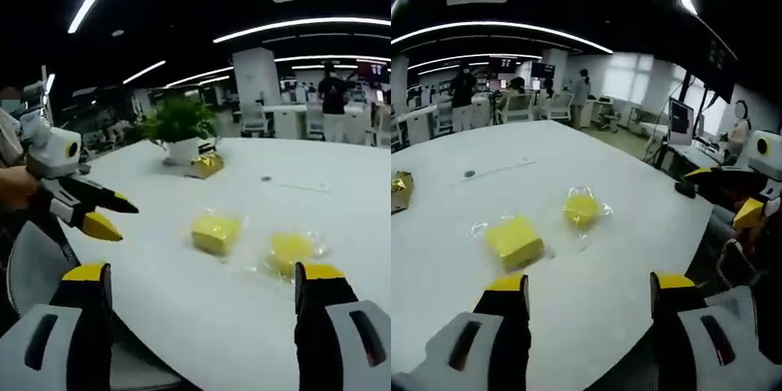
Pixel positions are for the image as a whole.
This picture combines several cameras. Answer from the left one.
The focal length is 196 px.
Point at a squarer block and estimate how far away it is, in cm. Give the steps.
Location: (215, 233)
Opposite edges: (191, 231), (236, 239)
Apparent size = √((236 − 191)² + (239 − 231)²) = 46 px
Real size ≈ 9.3 cm
Depth = focal length × real size ÷ apparent size = 196 × 9.3 ÷ 46 = 39.6 cm
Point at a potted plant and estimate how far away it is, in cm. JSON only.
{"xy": [181, 128], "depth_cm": 85.7}
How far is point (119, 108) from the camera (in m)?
4.87
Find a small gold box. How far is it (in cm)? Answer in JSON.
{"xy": [205, 165], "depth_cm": 77.0}
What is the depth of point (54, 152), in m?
0.20
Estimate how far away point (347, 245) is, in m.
0.30
